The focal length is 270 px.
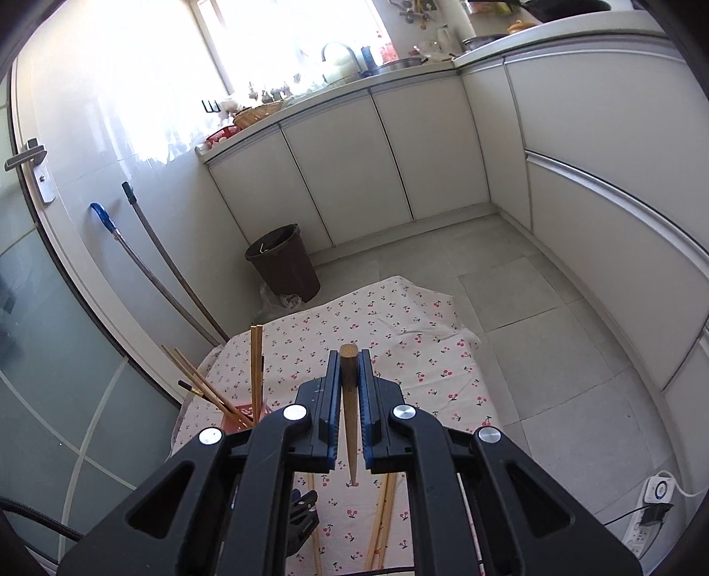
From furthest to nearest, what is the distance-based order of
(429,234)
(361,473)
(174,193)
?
(429,234) → (174,193) → (361,473)

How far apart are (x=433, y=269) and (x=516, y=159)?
1.787 feet

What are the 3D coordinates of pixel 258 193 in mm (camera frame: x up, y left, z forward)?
(456, 423, 1152)

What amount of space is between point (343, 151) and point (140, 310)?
96.0cm

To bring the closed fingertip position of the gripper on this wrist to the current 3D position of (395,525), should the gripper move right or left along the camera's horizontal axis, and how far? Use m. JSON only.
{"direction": "right", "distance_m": 0.053}

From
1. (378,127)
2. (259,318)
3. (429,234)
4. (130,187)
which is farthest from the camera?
(429,234)

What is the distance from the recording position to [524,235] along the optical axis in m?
0.975

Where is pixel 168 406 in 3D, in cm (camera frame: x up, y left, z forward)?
(-27.6, 44.2, 51.4)

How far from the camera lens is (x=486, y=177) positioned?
3.516 ft

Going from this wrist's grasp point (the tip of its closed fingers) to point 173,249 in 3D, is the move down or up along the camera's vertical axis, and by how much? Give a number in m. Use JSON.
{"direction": "up", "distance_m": 0.186}

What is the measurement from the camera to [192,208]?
936 mm

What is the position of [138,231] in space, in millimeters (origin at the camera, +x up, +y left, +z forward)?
(191, 655, 644)

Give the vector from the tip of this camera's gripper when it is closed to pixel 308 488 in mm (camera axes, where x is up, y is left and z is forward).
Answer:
(-239, 60, 181)

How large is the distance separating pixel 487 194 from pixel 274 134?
1.006m

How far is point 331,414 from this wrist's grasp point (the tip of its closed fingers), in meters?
0.051

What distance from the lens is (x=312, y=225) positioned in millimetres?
1248

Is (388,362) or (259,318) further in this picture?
(259,318)

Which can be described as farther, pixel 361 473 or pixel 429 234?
pixel 429 234

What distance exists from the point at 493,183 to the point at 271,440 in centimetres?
128.5

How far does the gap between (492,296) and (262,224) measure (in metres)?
1.046

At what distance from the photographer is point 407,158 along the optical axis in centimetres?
105.2

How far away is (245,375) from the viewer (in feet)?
1.775

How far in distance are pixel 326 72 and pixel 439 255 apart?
119.7 centimetres

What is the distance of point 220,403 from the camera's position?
33.9cm

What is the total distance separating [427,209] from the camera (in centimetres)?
119.4

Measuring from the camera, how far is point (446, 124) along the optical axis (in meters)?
0.943
